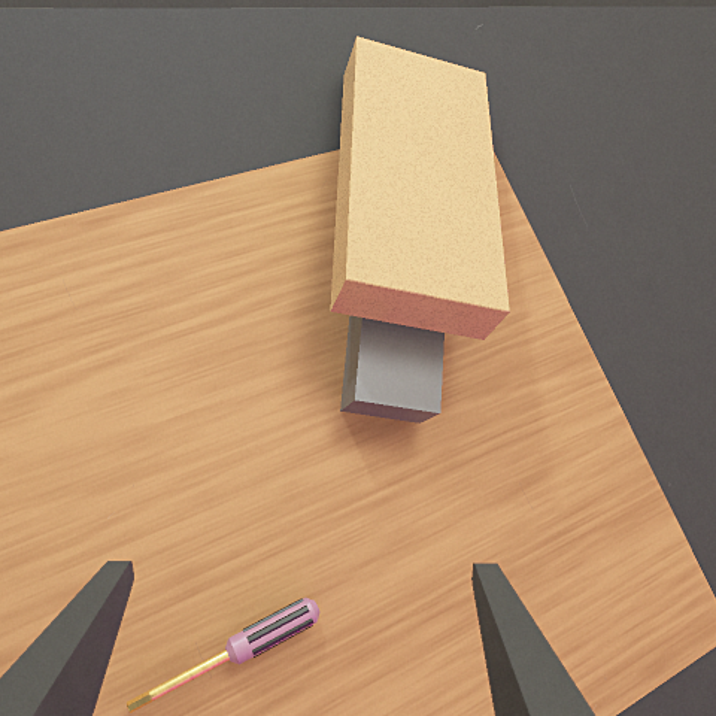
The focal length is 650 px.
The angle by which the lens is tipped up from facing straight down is 23°.
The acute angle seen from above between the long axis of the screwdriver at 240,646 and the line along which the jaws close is 26°.
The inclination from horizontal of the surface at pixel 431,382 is 0°.
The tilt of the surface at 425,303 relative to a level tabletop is 77°.
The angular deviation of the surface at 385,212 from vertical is 78°.
